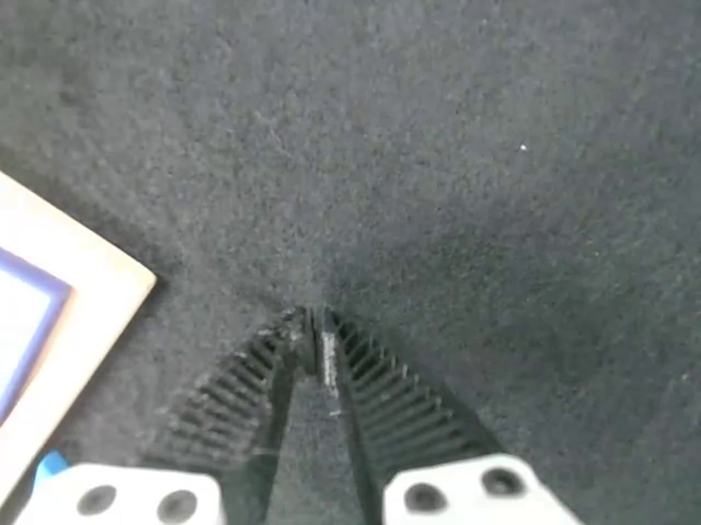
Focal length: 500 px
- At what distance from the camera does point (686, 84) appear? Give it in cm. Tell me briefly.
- The camera sees point (686, 84) at a depth of 11.5 cm.
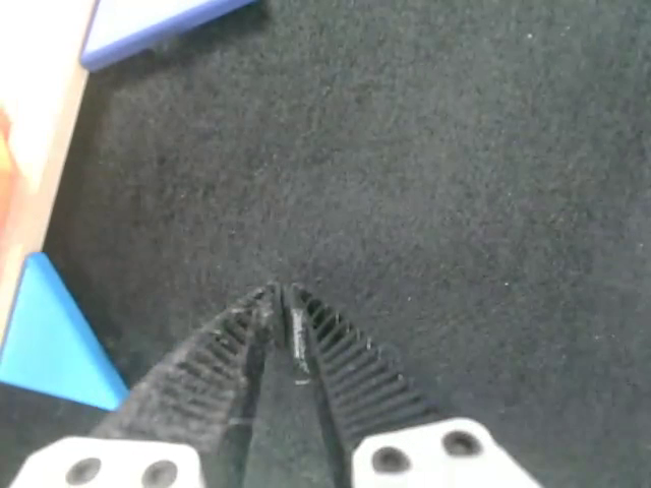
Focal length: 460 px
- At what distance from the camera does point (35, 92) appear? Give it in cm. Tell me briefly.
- The camera sees point (35, 92) at a depth of 11.7 cm.
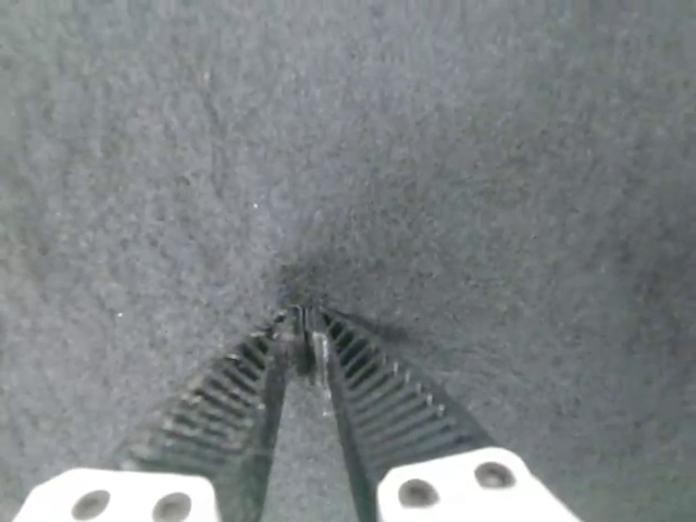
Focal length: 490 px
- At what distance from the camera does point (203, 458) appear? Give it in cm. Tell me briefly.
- The camera sees point (203, 458) at a depth of 8.0 cm.
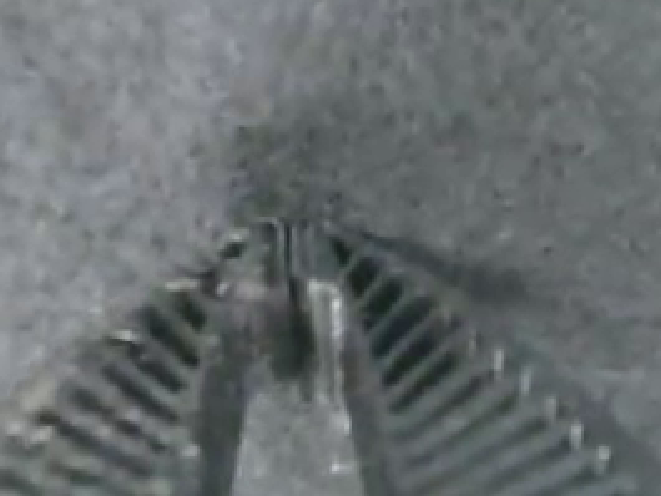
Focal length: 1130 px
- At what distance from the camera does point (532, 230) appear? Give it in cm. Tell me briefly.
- The camera sees point (532, 230) at a depth of 13.5 cm.
